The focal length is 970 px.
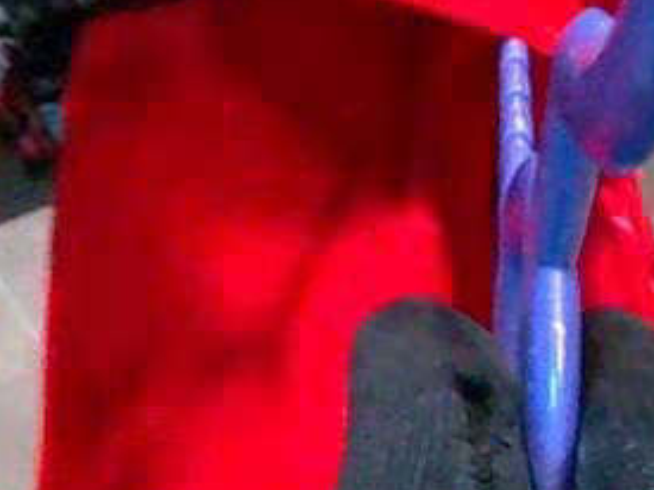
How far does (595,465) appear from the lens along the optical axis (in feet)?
0.220

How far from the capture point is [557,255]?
8.2cm

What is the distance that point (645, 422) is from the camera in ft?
0.227

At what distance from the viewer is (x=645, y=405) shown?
7.1 cm

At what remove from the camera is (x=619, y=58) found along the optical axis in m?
0.059

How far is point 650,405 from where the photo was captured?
0.071 meters

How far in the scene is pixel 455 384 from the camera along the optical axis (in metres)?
0.073

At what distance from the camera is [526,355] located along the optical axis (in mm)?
79
